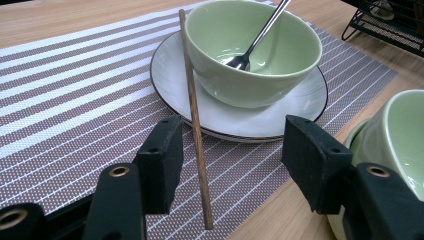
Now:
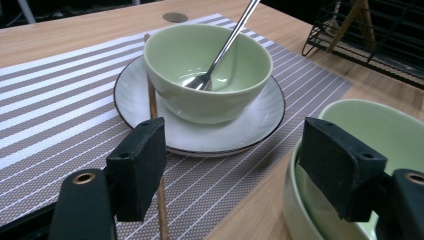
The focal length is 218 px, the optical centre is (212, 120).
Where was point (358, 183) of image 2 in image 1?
on the gripper
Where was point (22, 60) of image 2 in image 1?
[57, 33]
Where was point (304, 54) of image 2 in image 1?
[344, 38]
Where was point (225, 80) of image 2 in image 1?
[263, 62]
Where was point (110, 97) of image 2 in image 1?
[143, 74]
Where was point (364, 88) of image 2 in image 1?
[412, 78]
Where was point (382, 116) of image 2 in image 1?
out of view
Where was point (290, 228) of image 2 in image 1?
[334, 222]
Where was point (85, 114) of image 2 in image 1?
[119, 90]
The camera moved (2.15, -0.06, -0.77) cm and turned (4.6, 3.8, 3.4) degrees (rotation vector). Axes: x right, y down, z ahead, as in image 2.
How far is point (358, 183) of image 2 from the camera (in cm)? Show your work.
In image 1: it moves with the camera, so can't triangulate
Estimated depth ~ 6.8 cm
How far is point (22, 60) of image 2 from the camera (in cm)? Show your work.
In image 1: (57, 33)
Lens distortion: small
With the camera's turn undone = (57, 33) rotated by (-4.6, -3.8, -3.4) degrees = (34, 59)
Disparity in x = 34 - 22 = 12 px
Pixels from centre = 34 - 212 = -178 px
Depth = (focal length * move right - pixels from centre * move ahead) / disparity = (218 * 2.15 - (-178) * (-0.77)) / 12 = (468.7 - 137.06) / 12 = 331.64 / 12 = 27.6 cm
